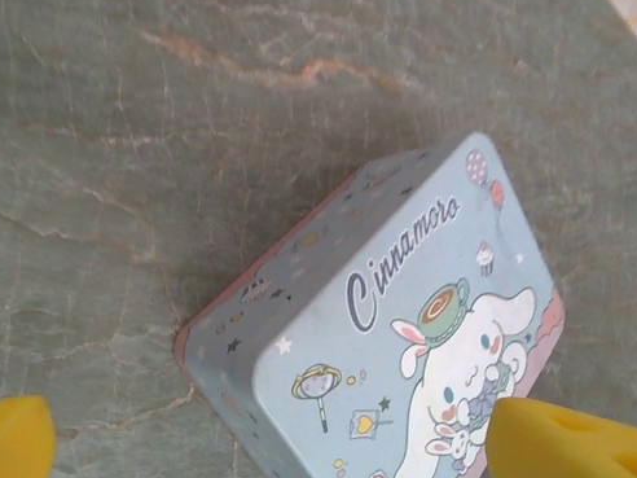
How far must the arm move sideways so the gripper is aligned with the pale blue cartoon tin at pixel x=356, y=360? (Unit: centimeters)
right 3.4
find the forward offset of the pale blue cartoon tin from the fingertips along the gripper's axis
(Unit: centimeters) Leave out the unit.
8.6
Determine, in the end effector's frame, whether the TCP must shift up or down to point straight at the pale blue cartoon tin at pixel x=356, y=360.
down
